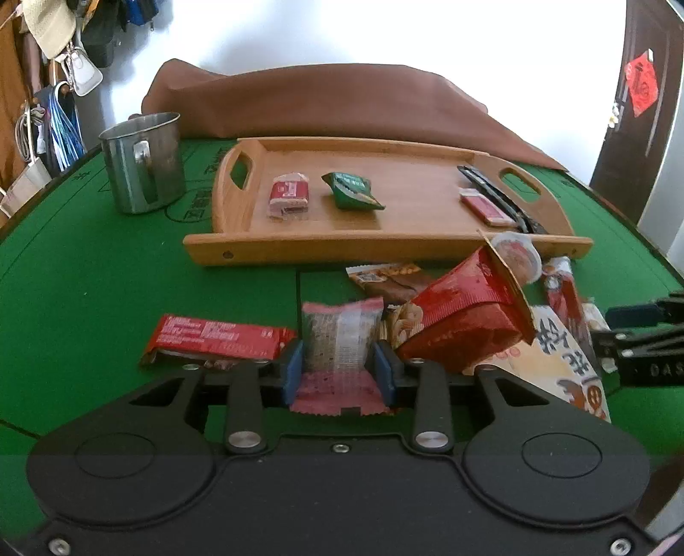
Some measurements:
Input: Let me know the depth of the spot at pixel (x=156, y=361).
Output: 6.2 inches
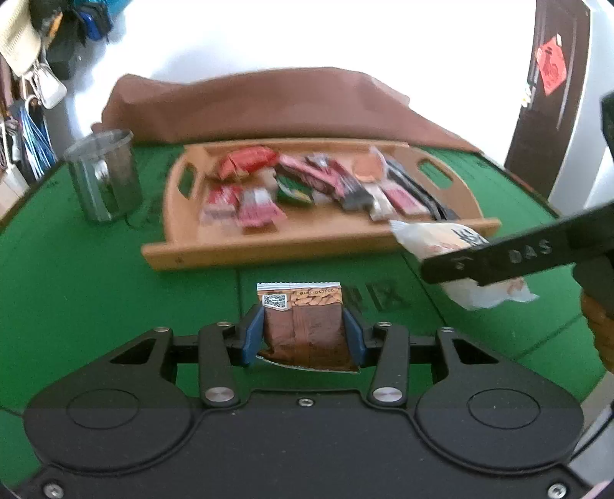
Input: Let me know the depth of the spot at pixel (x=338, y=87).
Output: 23.2 inches
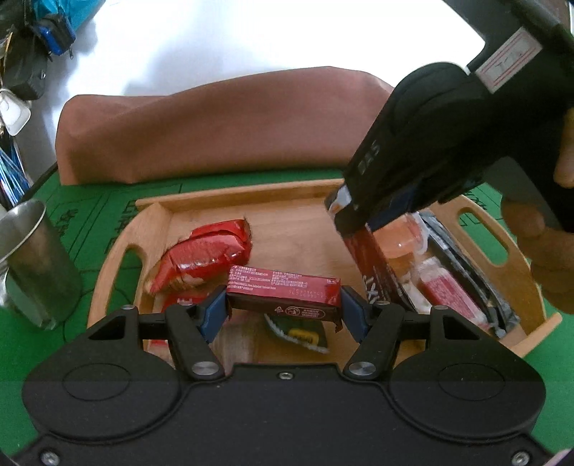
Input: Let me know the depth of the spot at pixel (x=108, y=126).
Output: 12.0 inches
